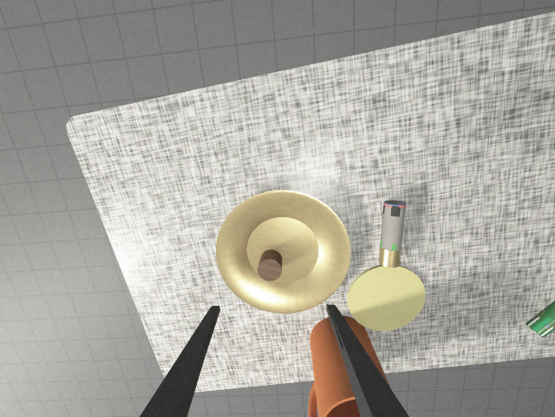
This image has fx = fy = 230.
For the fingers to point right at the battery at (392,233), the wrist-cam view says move up.
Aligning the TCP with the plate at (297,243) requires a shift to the right.
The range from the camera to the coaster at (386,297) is 27.8 cm.
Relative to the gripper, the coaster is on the right.
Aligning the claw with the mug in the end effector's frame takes 5.9 cm right and 10.2 cm down.
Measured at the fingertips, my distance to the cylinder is 8.3 cm.
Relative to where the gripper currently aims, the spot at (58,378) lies 31.6 cm left and 21.7 cm down.
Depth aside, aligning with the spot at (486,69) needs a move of 19.8 cm right and 18.0 cm up.
